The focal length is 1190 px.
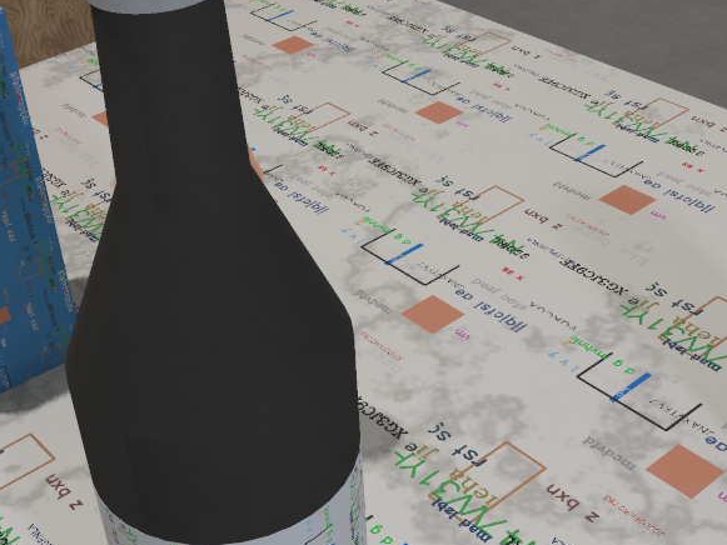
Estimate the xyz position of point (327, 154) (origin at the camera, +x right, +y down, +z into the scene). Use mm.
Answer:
(-23, -76, 766)

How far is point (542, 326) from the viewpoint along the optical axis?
2.002 feet

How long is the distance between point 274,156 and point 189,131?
1.675ft

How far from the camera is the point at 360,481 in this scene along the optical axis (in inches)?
13.10

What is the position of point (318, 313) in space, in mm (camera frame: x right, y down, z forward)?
(-11, 10, 294)

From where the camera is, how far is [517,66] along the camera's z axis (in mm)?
857

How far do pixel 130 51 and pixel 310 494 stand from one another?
0.123 metres

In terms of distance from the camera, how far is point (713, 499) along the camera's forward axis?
50.8cm

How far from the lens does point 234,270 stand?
27.4cm

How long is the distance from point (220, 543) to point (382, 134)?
1.681 feet

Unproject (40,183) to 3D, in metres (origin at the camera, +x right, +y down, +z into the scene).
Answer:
(-0.150, -0.042, 0.547)

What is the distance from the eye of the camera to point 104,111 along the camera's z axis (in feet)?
2.724

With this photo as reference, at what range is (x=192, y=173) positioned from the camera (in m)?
0.264

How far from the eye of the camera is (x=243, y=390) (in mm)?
279

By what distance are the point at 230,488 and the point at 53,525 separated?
0.250 m

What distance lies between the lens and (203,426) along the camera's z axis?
27.9 cm
